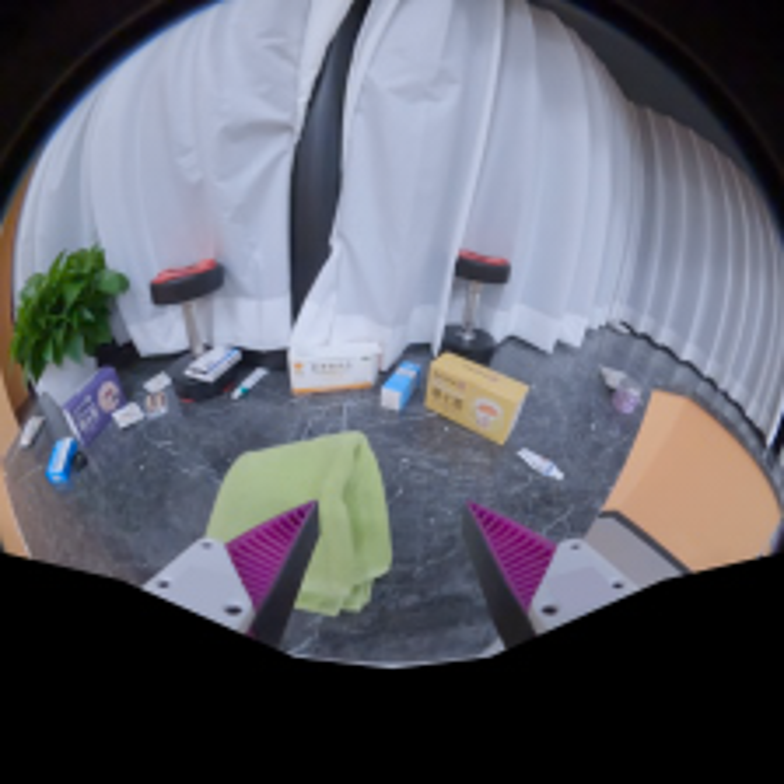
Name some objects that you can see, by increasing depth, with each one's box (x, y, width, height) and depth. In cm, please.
- green towel: [206, 430, 186, 186], 31.9 cm
- red black stool: [150, 259, 88, 143], 41.9 cm
- yellow cardboard box: [427, 354, 101, 90], 49.6 cm
- blue white box: [382, 360, 42, 50], 58.9 cm
- white orange box: [287, 343, 95, 53], 59.2 cm
- purple plastic jar: [612, 378, 28, 35], 59.6 cm
- red black stool: [441, 252, 70, 112], 76.2 cm

